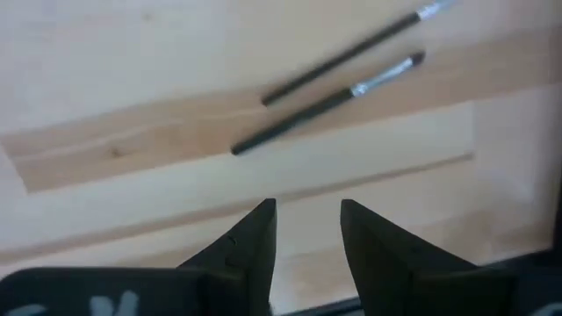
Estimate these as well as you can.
Question: Give me the range from the camera to the spot at pixel (477, 254). Use centimetres. Roughly is fine. Number only.
Answer: 23

Question: Tell me the distance from the camera to the spot at pixel (56, 76). Use centimetres. Roughly is fine. Number only.
Answer: 16

Question: Check: the spot at pixel (399, 283) nearer than 3 centimetres to camera?
Answer: no

Question: Which is more close to camera, the spot at pixel (111, 284) or the spot at pixel (141, 154)?
Answer: spot at pixel (111, 284)

Question: How far away does the spot at pixel (234, 196) sit from the point where this was shot (centimetres)? Roughly is fine. Number only.
Answer: 19

